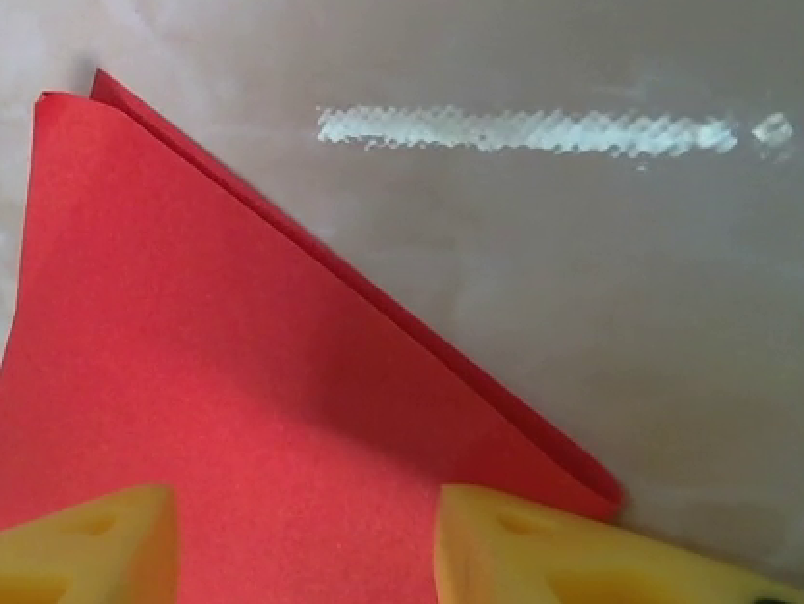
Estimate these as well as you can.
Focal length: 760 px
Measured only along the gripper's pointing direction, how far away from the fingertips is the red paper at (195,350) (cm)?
2.5

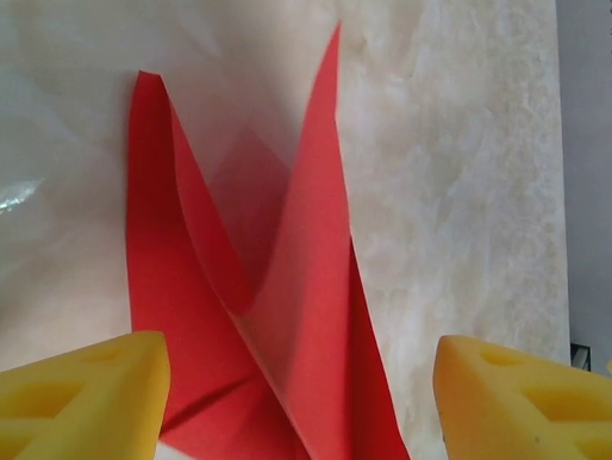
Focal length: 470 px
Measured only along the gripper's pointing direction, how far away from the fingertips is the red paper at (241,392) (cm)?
3.7

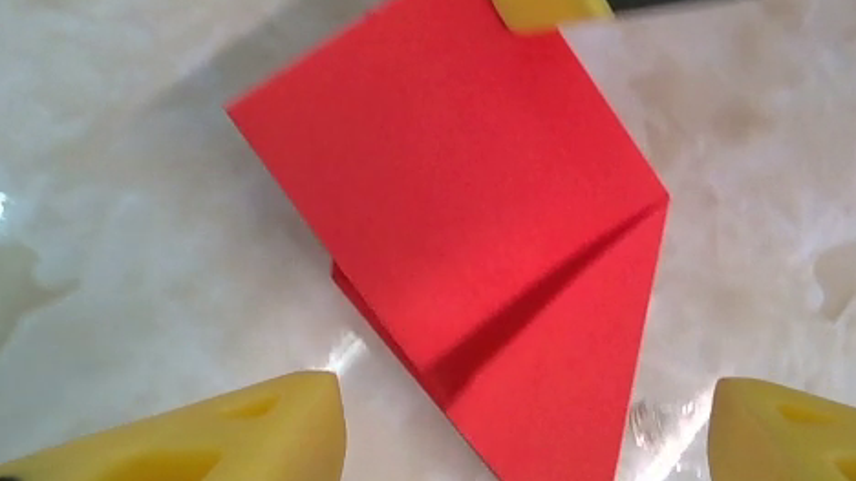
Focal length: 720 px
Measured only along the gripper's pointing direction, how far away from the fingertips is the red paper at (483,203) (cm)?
11.3

